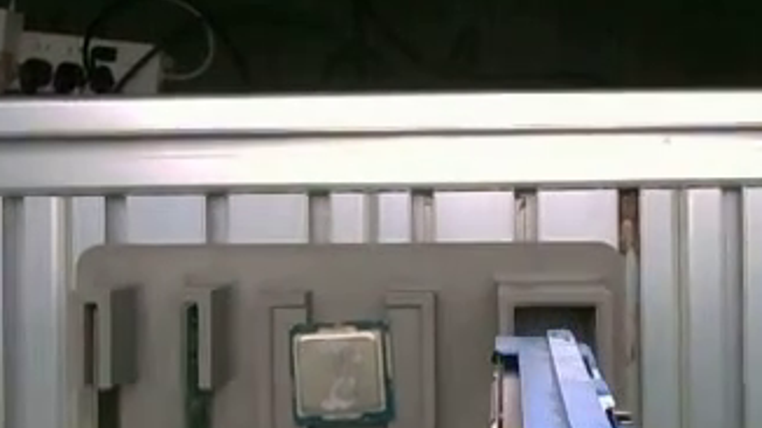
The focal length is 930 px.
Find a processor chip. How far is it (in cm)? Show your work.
Location: (342, 368)
Edge pixels: (338, 326), (343, 424)
Apparent span = √((343 - 338)² + (424 - 326)²) = 98 px
Real span ≈ 3.6 cm
Depth = focal length · real span / apparent span = 930 · 3.6 / 98 = 34.2 cm
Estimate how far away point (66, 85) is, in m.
1.18
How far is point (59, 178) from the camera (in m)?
0.36
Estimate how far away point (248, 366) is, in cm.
34.5
